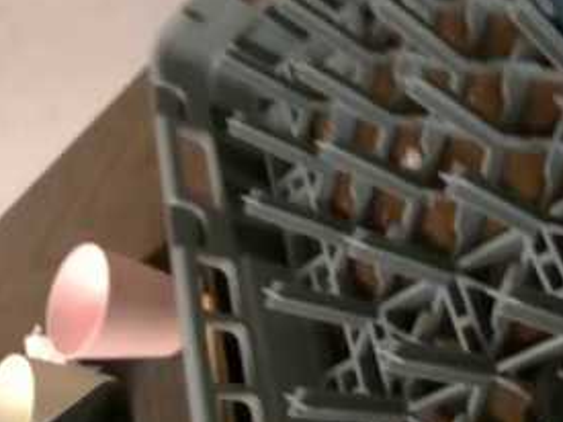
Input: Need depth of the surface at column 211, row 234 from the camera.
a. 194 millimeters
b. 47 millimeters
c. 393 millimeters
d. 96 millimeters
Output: c
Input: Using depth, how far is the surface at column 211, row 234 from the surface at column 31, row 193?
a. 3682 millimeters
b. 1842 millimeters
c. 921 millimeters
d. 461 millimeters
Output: d
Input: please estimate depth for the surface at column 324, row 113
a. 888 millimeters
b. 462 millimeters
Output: b
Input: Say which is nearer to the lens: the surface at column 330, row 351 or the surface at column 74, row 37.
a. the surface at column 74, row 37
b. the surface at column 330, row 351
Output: b
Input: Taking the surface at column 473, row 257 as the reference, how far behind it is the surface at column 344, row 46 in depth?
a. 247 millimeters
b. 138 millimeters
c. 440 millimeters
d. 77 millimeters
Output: d
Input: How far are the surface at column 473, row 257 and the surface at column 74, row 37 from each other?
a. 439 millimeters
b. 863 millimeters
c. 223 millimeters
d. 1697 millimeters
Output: a
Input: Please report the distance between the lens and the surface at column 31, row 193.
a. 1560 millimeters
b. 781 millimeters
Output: b
